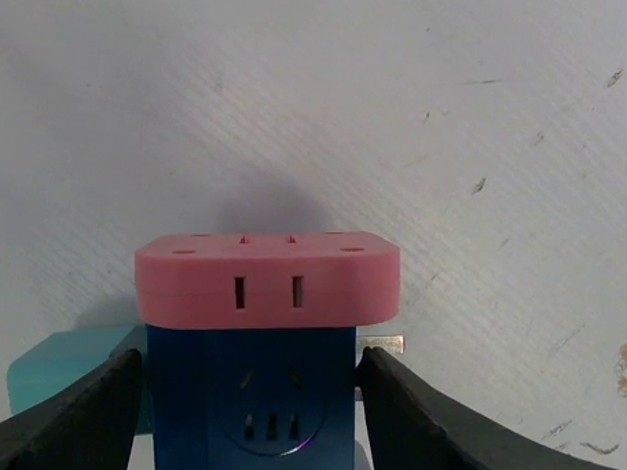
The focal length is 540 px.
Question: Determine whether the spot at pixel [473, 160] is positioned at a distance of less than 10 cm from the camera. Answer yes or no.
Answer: No.

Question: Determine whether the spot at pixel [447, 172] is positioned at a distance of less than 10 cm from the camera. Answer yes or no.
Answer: No.

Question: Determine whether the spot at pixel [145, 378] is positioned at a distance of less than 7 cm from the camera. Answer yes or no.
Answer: No.

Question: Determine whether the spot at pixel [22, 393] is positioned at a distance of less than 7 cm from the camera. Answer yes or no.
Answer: No.

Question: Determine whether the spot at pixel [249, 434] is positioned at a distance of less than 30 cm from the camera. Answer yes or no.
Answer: Yes.

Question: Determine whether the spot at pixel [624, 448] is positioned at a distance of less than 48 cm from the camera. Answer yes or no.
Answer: Yes.

